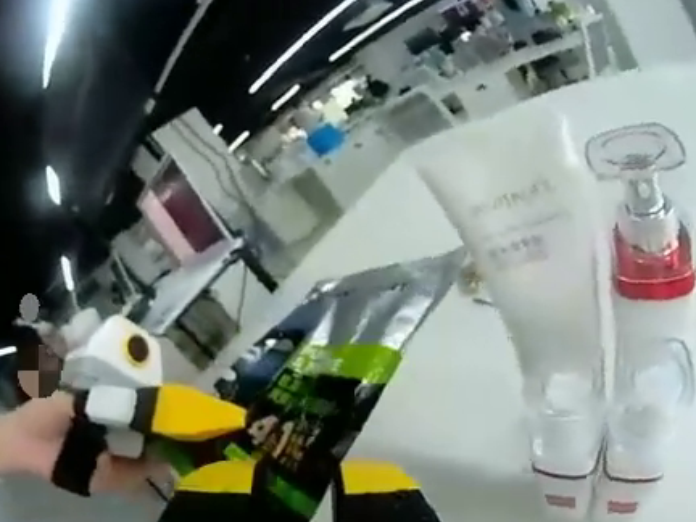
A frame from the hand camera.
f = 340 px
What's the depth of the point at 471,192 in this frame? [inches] about 4.6 inches
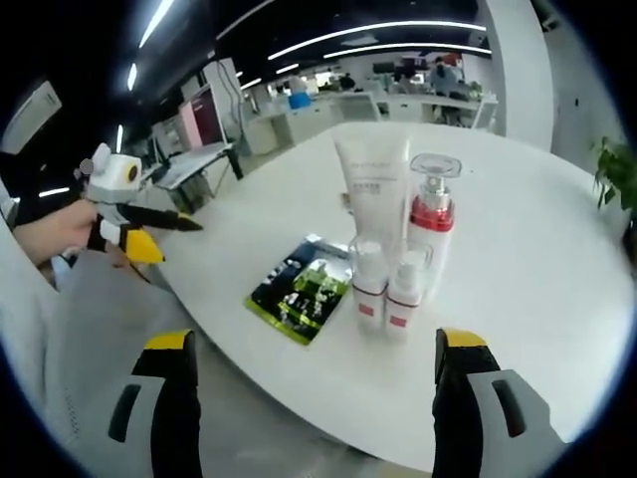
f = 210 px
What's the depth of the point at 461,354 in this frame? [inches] about 2.4 inches
